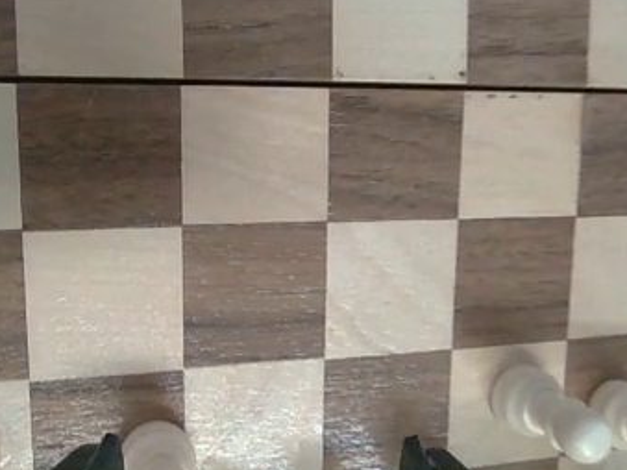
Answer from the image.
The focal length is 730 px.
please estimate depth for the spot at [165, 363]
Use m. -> Approx. 0.146 m.
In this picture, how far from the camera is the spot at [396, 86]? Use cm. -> Approx. 15.4 cm.
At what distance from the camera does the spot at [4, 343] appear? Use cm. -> Approx. 13.5 cm.
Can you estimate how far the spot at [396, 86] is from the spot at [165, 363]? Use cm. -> Approx. 7.5 cm.
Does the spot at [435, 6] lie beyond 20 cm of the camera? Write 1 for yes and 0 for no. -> 0
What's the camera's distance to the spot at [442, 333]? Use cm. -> Approx. 16.6 cm.
